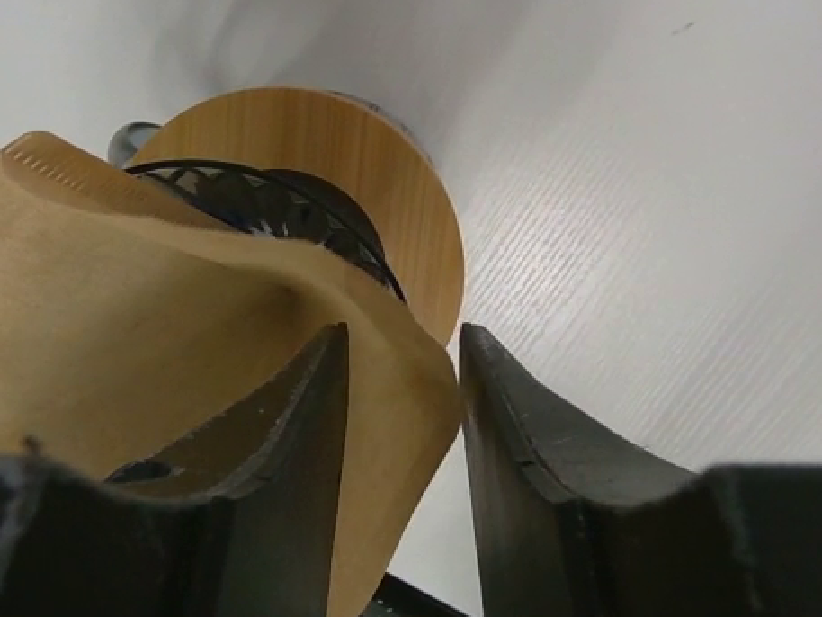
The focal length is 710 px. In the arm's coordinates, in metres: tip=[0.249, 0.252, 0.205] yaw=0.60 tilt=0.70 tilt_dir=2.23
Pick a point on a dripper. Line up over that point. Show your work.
Dripper: at (265, 195)
Spot straight below the gripper: (401, 340)
Error right in the picture ≈ -0.029 m
Error up in the picture ≈ 0.031 m
Picture right, in the arm's axes = (cos(yaw), sin(yaw)) = (cos(0.60), sin(0.60)) = (0.825, 0.565)
Picture up, in the arm's axes = (-sin(yaw), cos(yaw)) = (-0.565, 0.825)
Move = error right · picture right + error up · picture up = -0.029 · (0.825, 0.565) + 0.031 · (-0.565, 0.825) = (-0.041, 0.009) m
Goal = tip + move = (0.249, 0.252) + (-0.041, 0.009) = (0.208, 0.261) m
Length of the move = √((-0.041)² + 0.009²) = 0.042 m
Lined up already (within 0.02 m)? 0.042 ≥ 0.02, so no
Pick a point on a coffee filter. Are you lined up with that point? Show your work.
Coffee filter: at (94, 310)
Spot straight below the gripper: (401, 340)
Error right in the picture ≈ -0.064 m
Error up in the picture ≈ 0.007 m
Picture right, in the arm's axes = (cos(yaw), sin(yaw)) = (cos(0.60), sin(0.60)) = (0.825, 0.565)
Picture up, in the arm's axes = (-sin(yaw), cos(yaw)) = (-0.565, 0.825)
Move = error right · picture right + error up · picture up = -0.064 · (0.825, 0.565) + 0.007 · (-0.565, 0.825) = (-0.057, -0.030) m
Goal = tip + move = (0.249, 0.252) + (-0.057, -0.030) = (0.192, 0.222) m
Length of the move = √((-0.057)² + (-0.030)²) = 0.064 m
Lined up (within 0.02 m)? 0.064 ≥ 0.02, so no
